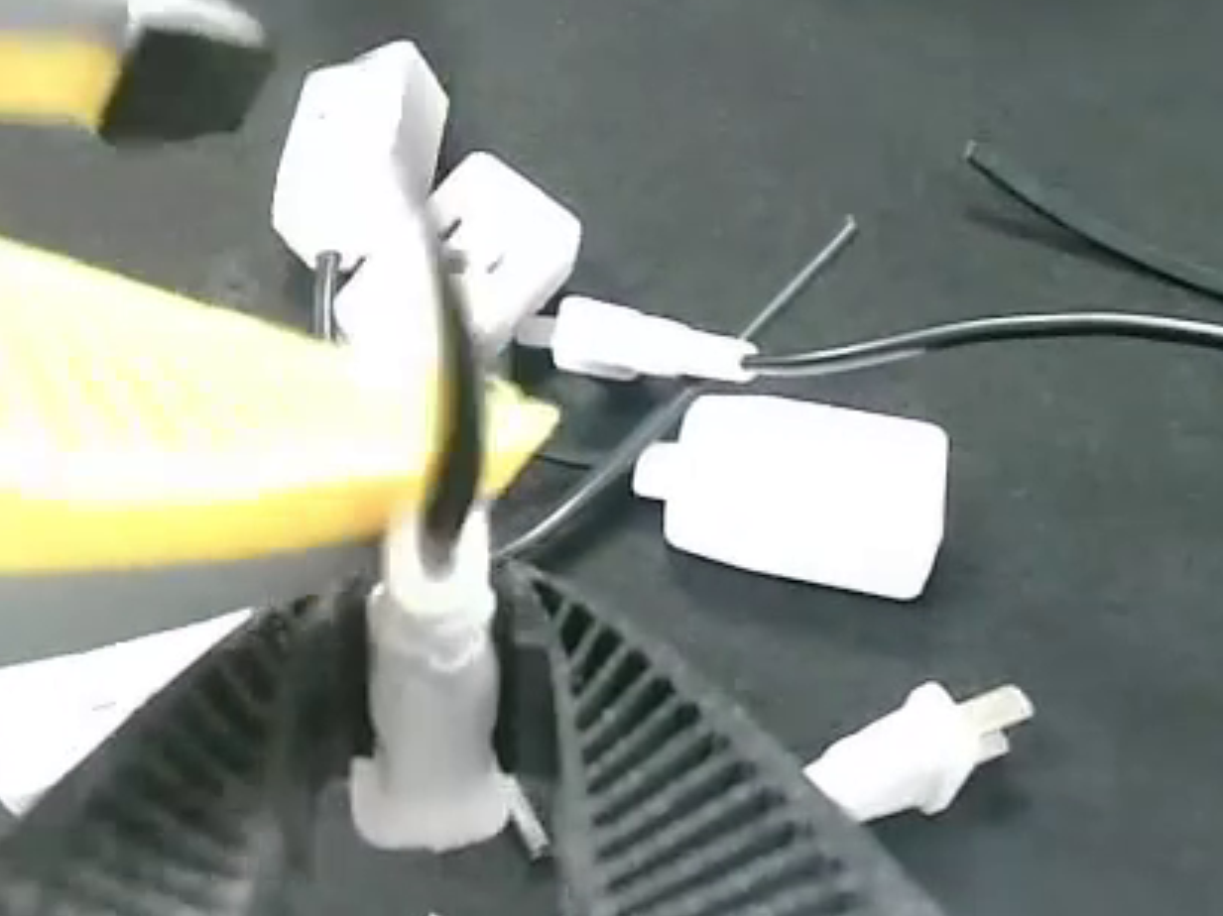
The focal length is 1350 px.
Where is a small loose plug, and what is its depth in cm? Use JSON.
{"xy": [917, 750], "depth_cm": 21.7}
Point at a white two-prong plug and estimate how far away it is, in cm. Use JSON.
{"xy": [429, 709], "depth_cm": 11.7}
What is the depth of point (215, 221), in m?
0.306
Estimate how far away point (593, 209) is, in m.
0.309
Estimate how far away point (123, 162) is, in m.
0.316
